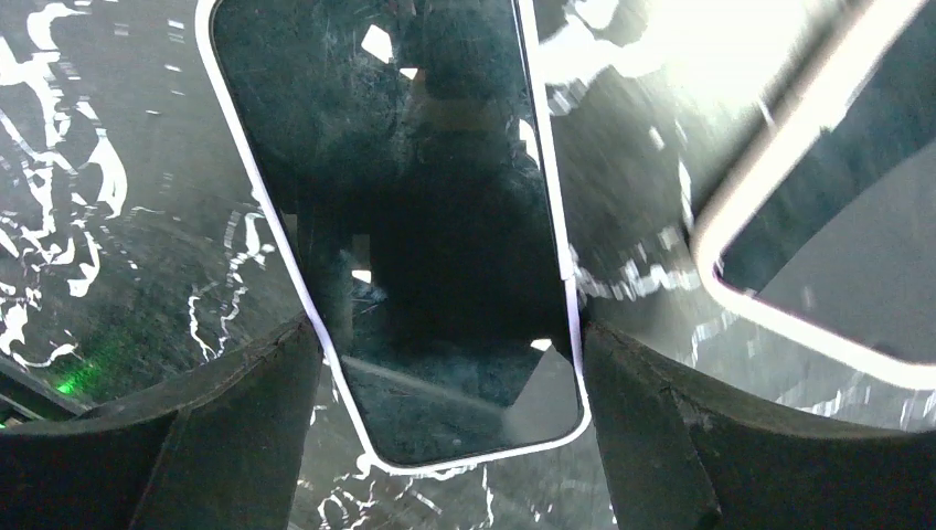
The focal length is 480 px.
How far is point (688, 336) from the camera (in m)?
0.144
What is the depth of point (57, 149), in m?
0.162
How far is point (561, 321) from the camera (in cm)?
13.7
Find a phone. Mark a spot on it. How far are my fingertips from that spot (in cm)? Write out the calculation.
Where the fingertips would meet: pixel (452, 326), depth ≈ 14.9 cm
Phone: pixel (381, 94), depth ≈ 11.3 cm
Forward = object depth - fingertip depth = 11.3 - 14.9 = -3.6 cm
Right of the fingertips ≈ -1.6 cm
Down from the fingertips ≈ -5.9 cm
Total distance = √(forward² + right² + down²) = √((-3.6)² + (-1.6)² + (-5.9)²) = 7.1 cm
